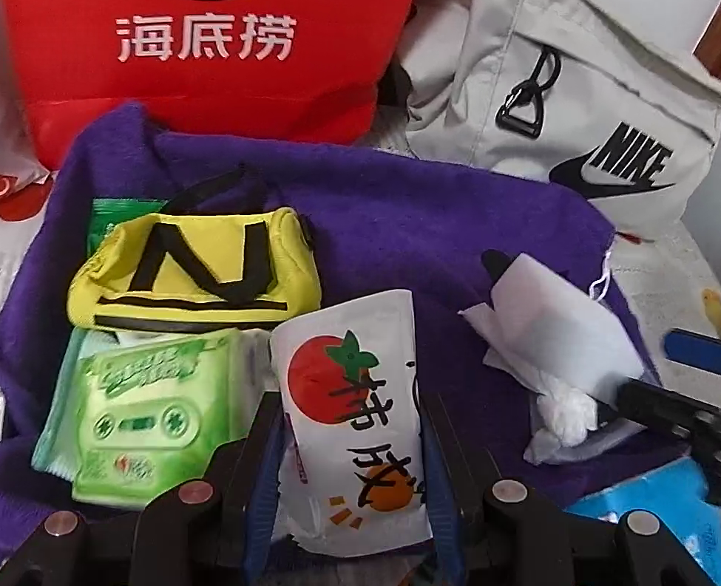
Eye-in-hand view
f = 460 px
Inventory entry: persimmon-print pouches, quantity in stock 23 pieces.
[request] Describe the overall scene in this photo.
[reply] A gripper is at a white pouch with a persimmon print, above a purple cloth holding a small yellow bag, a green package with a cassette design and some crumpled white material. Behind the cloth are a red bag with white Chinese characters and a pale Nike bag.
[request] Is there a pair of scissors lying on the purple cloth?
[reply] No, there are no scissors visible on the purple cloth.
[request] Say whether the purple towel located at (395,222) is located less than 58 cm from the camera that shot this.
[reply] yes
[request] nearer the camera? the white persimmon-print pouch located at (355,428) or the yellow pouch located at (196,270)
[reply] The white persimmon-print pouch is in front.
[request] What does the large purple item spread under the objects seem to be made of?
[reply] It seems to be made of soft fabric, like towel cloth.
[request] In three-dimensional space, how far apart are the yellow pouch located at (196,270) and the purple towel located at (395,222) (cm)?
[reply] Somewhere around 13.7 cm.
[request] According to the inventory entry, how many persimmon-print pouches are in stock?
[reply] 23 pieces
